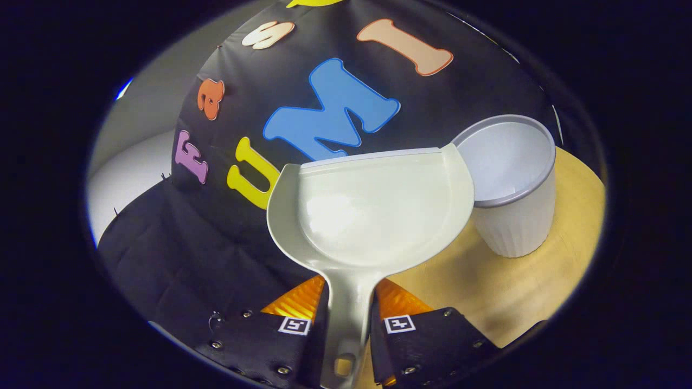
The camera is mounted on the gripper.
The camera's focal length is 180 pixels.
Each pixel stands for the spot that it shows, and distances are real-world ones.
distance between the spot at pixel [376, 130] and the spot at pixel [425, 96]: 21.4 centimeters
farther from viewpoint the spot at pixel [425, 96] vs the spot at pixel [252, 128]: the spot at pixel [252, 128]
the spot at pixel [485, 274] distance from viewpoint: 24.4 centimeters
